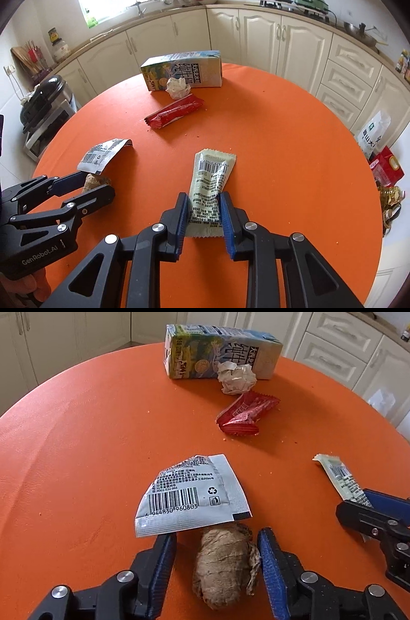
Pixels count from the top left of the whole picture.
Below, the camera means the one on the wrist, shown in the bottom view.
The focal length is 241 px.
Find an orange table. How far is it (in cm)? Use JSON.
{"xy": [28, 474], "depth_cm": 15.7}
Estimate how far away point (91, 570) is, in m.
0.130
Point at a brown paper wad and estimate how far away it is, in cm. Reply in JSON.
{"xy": [221, 567], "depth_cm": 11.5}
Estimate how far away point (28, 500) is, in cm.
14.4
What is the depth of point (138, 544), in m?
0.147
